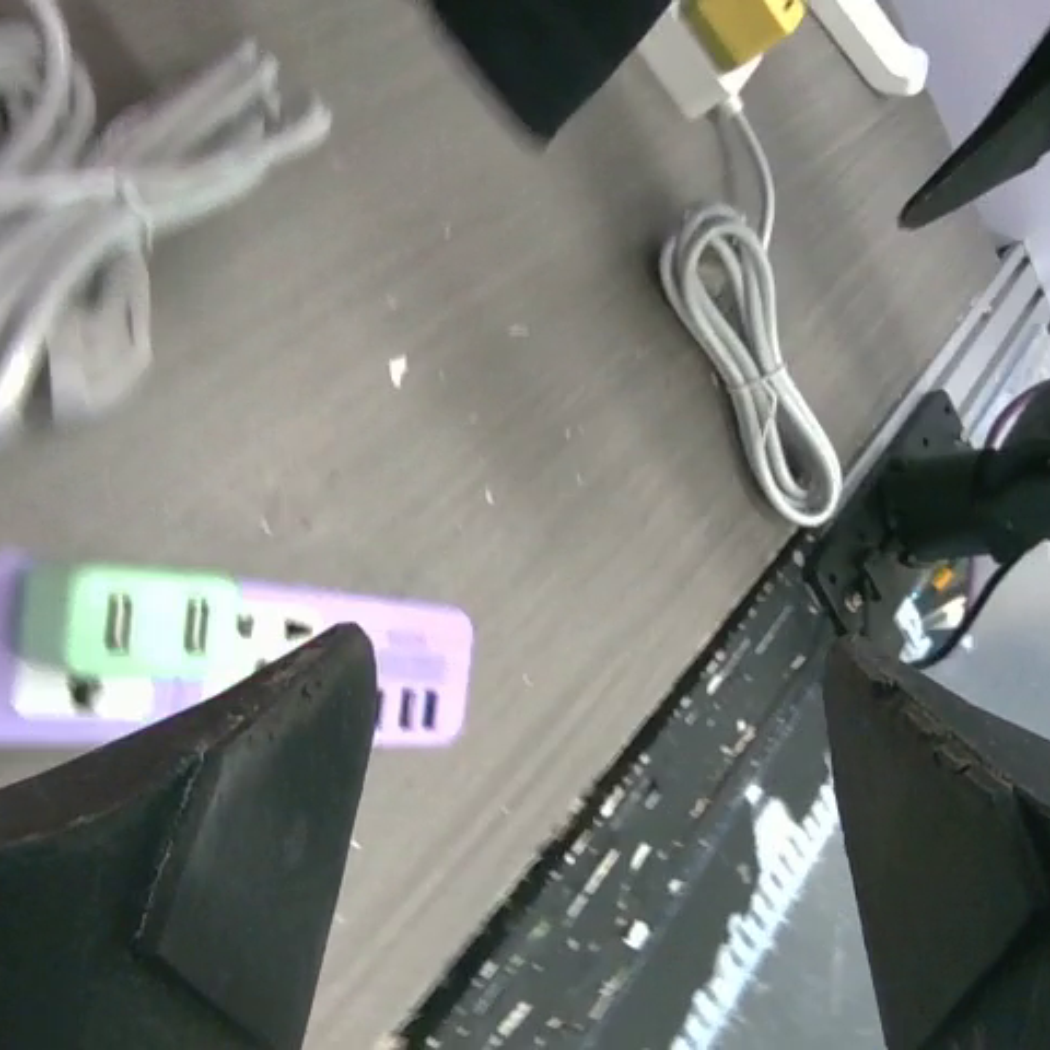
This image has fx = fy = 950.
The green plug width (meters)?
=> About 0.025 m.
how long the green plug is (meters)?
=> It's about 0.050 m long.
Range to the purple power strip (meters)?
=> About 0.238 m.
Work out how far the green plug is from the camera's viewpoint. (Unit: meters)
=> 0.213 m from the camera.
